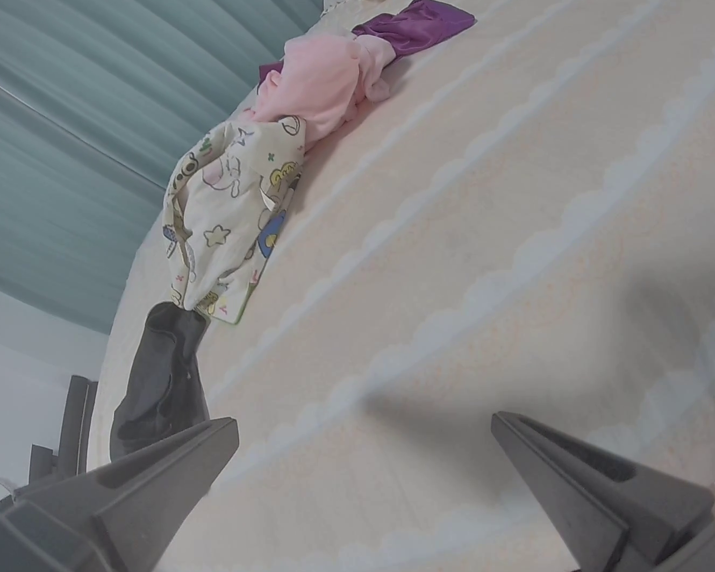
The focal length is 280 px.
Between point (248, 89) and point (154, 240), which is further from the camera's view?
point (248, 89)

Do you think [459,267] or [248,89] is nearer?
[459,267]

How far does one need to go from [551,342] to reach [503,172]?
91 millimetres

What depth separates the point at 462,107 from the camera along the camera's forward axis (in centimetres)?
17.1

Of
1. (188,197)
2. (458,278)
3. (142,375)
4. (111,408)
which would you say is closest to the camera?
(458,278)

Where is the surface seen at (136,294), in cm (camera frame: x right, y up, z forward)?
(-68.9, -2.8, 73.3)

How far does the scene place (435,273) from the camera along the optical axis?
0.445 ft

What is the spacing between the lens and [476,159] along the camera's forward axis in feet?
0.479

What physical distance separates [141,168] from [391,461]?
188.5cm

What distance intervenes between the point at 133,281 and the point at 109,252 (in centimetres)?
108.4

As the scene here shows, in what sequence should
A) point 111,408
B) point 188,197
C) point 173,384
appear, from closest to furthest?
point 188,197 → point 173,384 → point 111,408

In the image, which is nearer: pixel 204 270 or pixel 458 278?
pixel 458 278

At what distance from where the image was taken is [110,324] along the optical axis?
1.944 m

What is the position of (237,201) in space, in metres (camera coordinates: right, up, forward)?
(-0.102, 0.071, 0.220)

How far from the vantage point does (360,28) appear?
10.16 inches

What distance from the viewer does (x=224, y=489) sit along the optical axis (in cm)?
16.9

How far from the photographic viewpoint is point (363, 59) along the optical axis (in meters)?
0.213

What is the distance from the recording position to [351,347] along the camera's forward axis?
0.495ft

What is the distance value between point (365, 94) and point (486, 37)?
0.128m

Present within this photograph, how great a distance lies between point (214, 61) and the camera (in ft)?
3.480

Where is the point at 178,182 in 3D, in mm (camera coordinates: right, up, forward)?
(-156, 90, 209)

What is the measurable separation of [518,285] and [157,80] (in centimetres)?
174.8

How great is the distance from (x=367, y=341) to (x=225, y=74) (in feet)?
5.348
